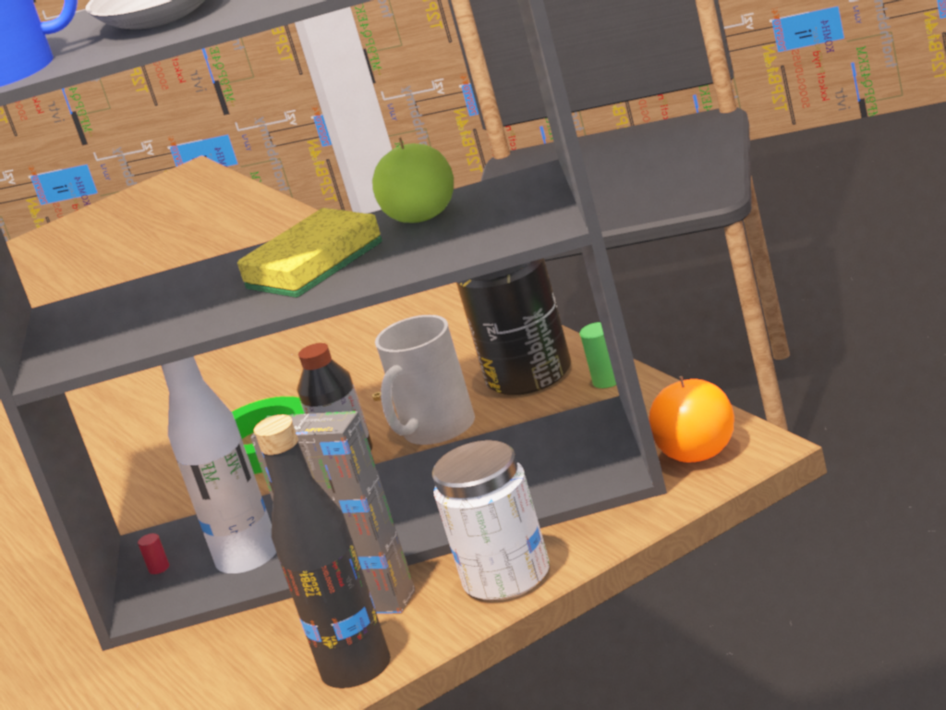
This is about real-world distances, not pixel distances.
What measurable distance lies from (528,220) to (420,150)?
0.117 meters

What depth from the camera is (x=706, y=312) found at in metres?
3.812

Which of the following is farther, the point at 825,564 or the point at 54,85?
the point at 825,564

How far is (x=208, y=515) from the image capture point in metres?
1.855

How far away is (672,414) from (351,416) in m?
0.298

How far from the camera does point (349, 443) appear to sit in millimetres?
1701

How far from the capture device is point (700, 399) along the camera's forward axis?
72.05 inches

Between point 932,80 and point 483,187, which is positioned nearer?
point 483,187

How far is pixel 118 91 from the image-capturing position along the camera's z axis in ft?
15.057

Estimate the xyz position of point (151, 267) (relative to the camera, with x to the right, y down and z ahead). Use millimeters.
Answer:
(-404, -110, 2633)

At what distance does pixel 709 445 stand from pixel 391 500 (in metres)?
0.302

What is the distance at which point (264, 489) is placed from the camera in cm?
202.9

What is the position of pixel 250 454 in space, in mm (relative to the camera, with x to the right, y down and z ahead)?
(-218, 97, 2052)

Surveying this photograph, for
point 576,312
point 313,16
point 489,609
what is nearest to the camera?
point 313,16

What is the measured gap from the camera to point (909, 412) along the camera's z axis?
3.313 m

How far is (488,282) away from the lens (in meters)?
2.010

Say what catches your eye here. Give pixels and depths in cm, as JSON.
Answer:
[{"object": "mug", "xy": [423, 381], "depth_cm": 199.3}, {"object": "cylinder", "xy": [597, 356], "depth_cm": 201.6}]

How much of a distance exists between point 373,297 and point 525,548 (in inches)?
9.54
